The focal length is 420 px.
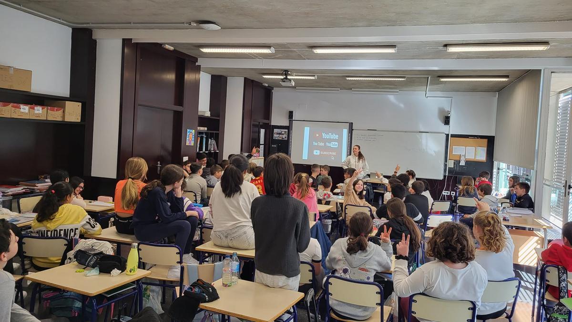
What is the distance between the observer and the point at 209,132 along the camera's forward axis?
1088 cm

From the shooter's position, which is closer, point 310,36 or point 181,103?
point 310,36

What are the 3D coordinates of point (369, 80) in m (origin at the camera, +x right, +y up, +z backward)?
(2.11, 2.03, -10.55)

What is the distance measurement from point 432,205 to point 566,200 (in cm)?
231

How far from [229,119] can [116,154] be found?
15.2ft

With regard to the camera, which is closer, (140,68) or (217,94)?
(140,68)

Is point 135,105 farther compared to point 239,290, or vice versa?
point 135,105

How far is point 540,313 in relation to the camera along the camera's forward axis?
150 inches

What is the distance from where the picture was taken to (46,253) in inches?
141

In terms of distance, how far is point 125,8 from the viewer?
567 cm

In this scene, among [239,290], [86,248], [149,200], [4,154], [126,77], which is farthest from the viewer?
[126,77]

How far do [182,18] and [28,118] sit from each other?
2564 millimetres

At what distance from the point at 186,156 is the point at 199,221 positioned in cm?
410

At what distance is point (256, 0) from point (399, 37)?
2.25 m

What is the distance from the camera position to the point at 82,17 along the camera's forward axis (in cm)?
628

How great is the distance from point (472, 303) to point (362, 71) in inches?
293

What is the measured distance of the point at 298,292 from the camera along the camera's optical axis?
9.18ft

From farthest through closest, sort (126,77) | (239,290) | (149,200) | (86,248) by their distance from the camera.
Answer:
(126,77) → (149,200) → (86,248) → (239,290)

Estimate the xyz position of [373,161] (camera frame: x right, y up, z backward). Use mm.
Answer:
(2661, -14, -12641)

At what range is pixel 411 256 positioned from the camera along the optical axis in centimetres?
404

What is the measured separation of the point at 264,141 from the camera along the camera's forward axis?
13.4m

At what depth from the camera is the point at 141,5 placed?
547 centimetres

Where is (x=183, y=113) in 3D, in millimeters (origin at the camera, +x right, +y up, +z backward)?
(-2130, 983, -8703)
